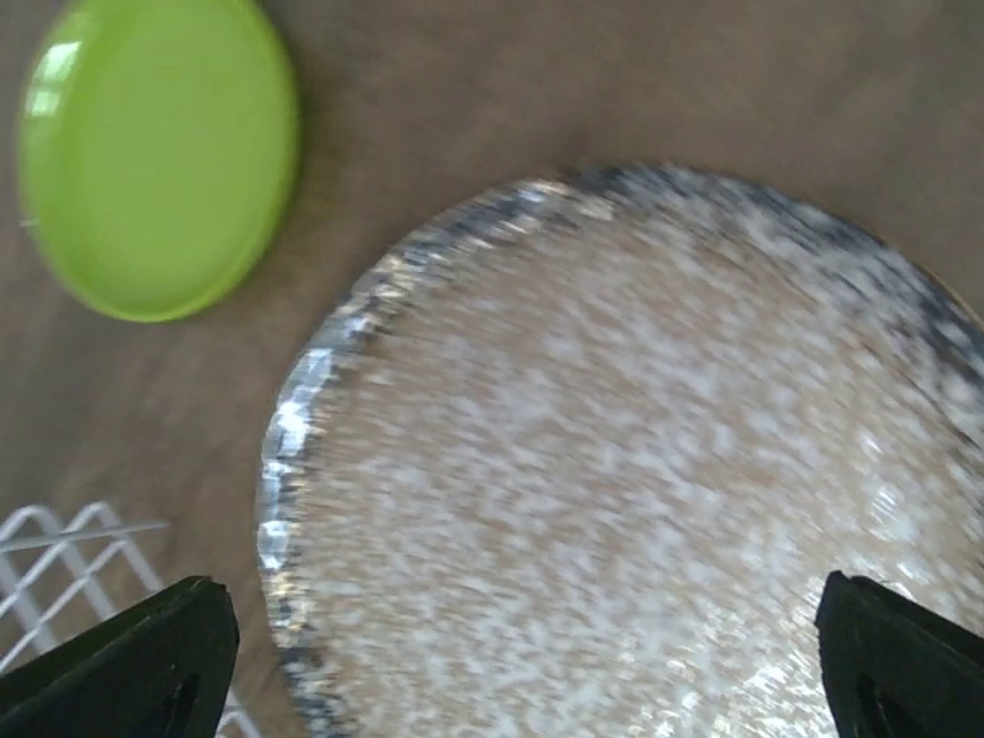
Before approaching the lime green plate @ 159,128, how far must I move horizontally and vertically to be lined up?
16.6 cm left, then 5.8 cm up

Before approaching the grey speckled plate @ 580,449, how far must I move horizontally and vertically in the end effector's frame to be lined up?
2.0 cm right, then 4.5 cm down

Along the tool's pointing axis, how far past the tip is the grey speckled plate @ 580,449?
12.6 cm

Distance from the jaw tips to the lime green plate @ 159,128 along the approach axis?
23.3 cm

